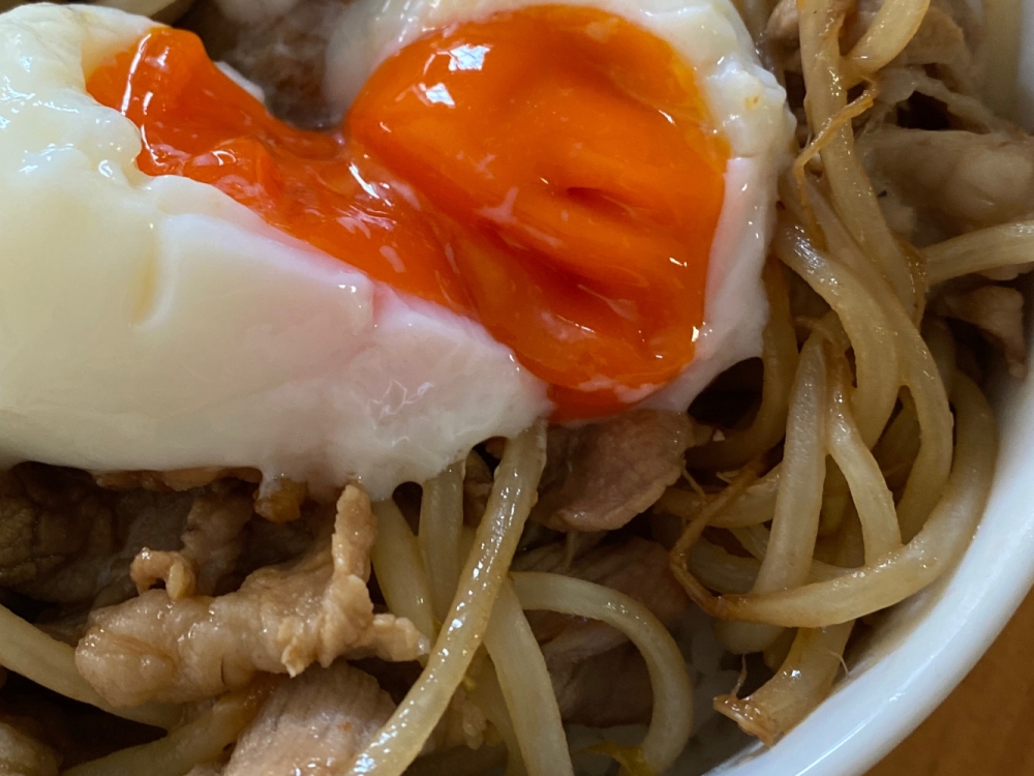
Set the gripper width for the runny yolk located at (478,180): how wide is it? Answer: About 0.026 m across.
Please, the length of the runny yolk located at (478,180)? Answer: It measures roughly 0.055 m.
